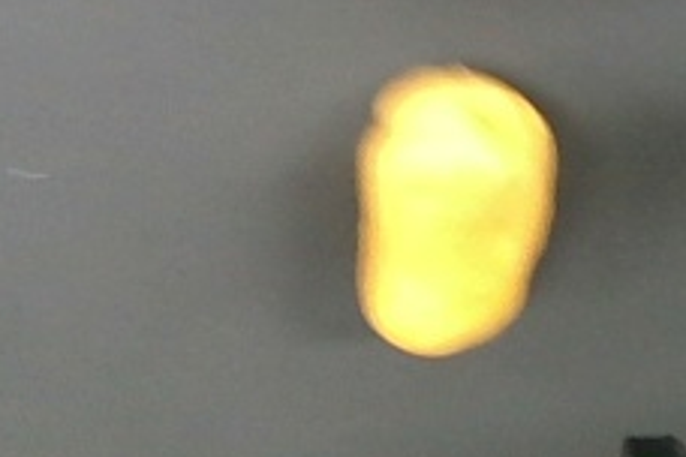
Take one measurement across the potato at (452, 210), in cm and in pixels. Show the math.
Real size ≈ 6.0 cm
Endpoints: (359, 210), (555, 210)
Size in pixels = 555 - 359 = 196 px
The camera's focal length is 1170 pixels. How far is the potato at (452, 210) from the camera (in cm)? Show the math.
Distance = focal length × real size / size in pixels = 1170 × 6.0 / 196 = 35.8 cm
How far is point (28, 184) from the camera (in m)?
0.395
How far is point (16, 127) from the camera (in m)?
0.388
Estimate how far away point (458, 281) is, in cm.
35.0
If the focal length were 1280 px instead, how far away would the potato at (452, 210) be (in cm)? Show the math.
Distance = focal length × real size / size in pixels = 1280 × 6.0 / 196 = 39.2 cm
